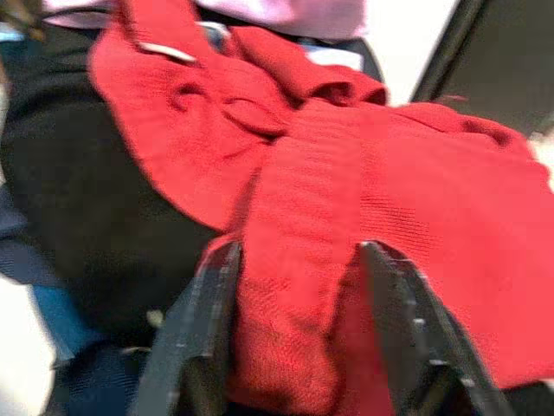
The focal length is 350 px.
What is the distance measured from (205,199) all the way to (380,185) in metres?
0.063

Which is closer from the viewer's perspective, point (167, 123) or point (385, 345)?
point (385, 345)

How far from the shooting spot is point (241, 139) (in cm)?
17.0

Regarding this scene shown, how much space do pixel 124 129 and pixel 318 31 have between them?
0.302 m

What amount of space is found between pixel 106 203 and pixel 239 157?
0.060 metres

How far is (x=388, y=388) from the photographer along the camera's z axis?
0.289 ft

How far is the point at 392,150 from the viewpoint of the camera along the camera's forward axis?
0.138 metres

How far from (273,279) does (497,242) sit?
0.243ft

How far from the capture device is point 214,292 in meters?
0.077

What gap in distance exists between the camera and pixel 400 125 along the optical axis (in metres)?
0.165

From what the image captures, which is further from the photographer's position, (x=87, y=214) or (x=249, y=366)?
(x=87, y=214)

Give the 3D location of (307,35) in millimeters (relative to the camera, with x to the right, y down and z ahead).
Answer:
(32, -185, 377)

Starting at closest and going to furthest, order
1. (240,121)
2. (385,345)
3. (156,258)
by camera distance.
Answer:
(385,345) < (156,258) < (240,121)

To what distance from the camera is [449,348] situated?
0.222 feet

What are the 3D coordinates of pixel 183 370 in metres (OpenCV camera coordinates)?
(-0.017, 0.029, 0.063)

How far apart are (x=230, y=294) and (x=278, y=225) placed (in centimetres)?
2.9

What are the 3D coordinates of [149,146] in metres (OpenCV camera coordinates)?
(-0.051, -0.024, 0.138)

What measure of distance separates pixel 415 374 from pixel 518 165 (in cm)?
11.8

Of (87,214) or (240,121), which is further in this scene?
(240,121)

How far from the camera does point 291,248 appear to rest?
10.0 centimetres

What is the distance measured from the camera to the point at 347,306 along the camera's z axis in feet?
0.320

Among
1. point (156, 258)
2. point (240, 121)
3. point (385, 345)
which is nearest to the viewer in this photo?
point (385, 345)

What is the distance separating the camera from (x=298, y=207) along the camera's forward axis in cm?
10.7
